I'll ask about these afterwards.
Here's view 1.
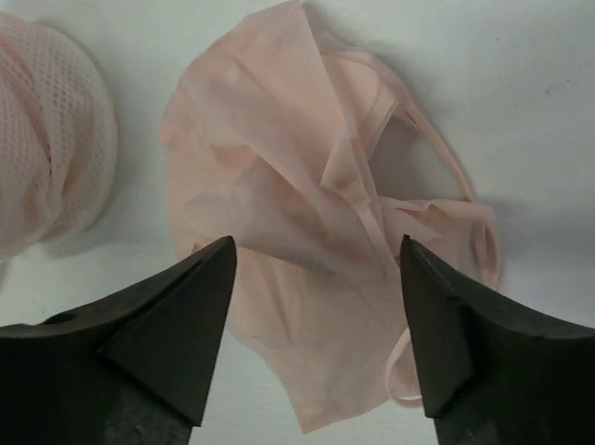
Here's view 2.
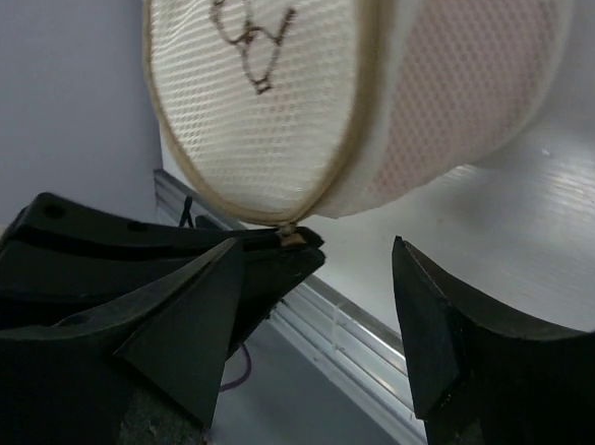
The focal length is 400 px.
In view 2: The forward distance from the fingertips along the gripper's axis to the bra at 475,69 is 4.8 cm.
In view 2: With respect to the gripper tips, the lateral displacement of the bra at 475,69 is 5.8 cm right.
